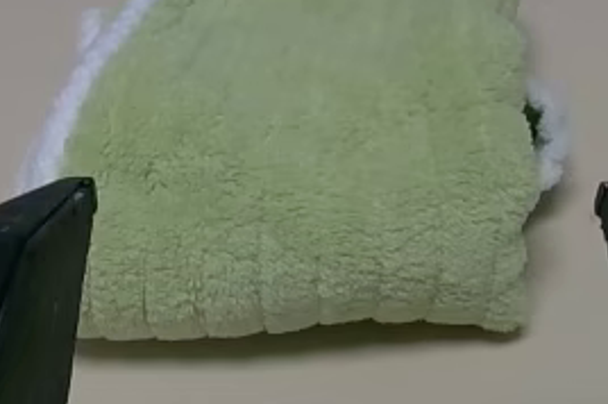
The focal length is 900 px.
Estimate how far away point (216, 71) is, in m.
0.229
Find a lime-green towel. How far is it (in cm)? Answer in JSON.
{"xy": [311, 139], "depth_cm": 20.5}
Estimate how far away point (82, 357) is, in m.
0.220
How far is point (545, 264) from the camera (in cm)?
21.7
